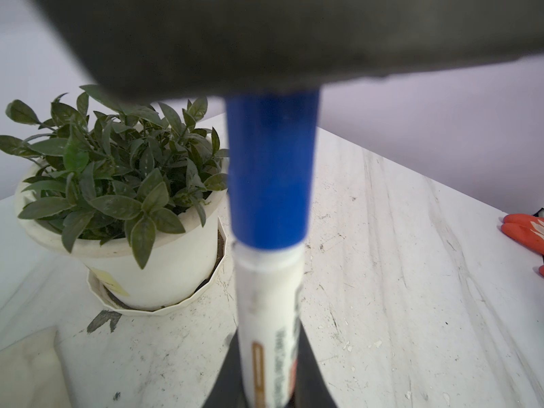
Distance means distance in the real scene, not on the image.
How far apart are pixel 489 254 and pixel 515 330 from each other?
0.120 m

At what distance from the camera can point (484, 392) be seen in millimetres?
246

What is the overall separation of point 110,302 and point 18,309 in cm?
9.3

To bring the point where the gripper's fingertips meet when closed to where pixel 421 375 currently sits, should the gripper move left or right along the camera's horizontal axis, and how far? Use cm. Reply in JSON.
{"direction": "right", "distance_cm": 16.2}

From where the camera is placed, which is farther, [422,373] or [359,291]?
[359,291]

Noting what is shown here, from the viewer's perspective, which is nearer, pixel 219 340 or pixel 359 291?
pixel 219 340

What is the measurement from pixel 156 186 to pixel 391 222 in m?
0.382

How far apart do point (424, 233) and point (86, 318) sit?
19.29 inches

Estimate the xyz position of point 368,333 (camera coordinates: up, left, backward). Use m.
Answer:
(-0.142, -0.113, -0.273)

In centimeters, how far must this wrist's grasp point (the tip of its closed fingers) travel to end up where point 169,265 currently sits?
14.6

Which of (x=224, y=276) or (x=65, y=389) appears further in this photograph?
(x=224, y=276)

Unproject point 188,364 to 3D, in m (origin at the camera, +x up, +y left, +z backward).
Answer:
(-0.151, 0.085, -0.234)

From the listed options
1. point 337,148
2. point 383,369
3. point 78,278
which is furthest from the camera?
point 337,148

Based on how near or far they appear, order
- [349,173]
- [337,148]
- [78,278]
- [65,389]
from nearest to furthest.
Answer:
[65,389] < [78,278] < [349,173] < [337,148]

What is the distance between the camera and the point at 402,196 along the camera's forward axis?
45.7 centimetres

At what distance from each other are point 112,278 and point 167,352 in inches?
3.76

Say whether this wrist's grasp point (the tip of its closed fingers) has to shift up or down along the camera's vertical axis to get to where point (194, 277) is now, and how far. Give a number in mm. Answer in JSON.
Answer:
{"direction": "down", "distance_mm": 25}

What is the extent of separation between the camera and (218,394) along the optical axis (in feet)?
0.174

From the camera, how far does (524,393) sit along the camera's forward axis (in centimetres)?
24.9

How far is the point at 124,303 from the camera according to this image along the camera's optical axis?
252 millimetres

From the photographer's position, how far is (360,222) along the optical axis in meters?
0.394

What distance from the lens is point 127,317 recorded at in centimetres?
25.7

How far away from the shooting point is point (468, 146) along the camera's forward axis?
1.615 ft

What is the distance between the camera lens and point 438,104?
0.487 meters

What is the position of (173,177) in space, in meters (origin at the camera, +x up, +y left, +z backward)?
(0.021, 0.083, -0.193)

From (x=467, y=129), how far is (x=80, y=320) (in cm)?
70.9

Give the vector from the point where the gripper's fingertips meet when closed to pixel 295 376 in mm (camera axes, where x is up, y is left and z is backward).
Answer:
(11, -7, 39)
